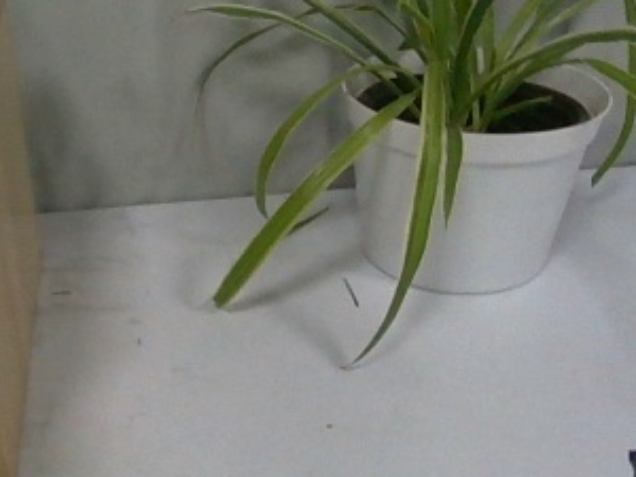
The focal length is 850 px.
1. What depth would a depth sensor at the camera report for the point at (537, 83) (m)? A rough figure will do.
0.64
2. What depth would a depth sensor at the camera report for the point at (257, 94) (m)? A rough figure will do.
0.69
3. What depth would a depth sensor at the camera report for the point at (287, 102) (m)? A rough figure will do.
0.70
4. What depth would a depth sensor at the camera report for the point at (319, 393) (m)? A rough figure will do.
0.52
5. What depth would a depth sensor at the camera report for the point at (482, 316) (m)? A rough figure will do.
0.60
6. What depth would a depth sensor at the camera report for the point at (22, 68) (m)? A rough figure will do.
0.62
